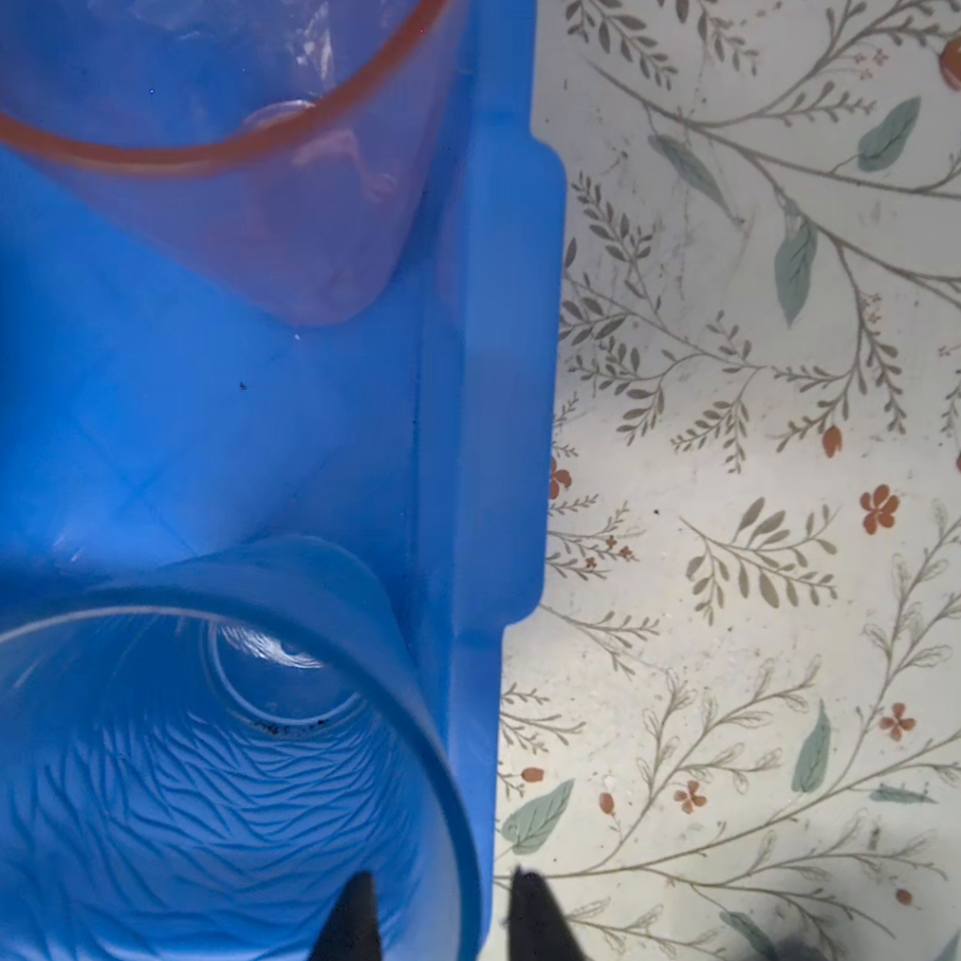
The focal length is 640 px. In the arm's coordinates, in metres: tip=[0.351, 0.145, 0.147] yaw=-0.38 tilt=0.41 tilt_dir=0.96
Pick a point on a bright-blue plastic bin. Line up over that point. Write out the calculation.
Bright-blue plastic bin: at (175, 427)
Spot straight below the gripper: (441, 907)
Error right in the picture ≈ -0.073 m
Error up in the picture ≈ 0.078 m
Picture right, in the arm's axes = (cos(yaw), sin(yaw)) = (cos(-0.38), sin(-0.38)) = (0.929, -0.371)
Picture up, in the arm's axes = (-sin(yaw), cos(yaw)) = (0.371, 0.929)
Move = error right × picture right + error up × picture up = -0.073 × (0.929, -0.371) + 0.078 × (0.371, 0.929) = (-0.039, 0.100) m
New position = tip + move = (0.351, 0.145) + (-0.039, 0.100) = (0.312, 0.245) m
Length of the move = √((-0.039)² + 0.100²) = 0.107 m
Lined up before the move (within 0.02 m)? 0.107 ≥ 0.02, so no
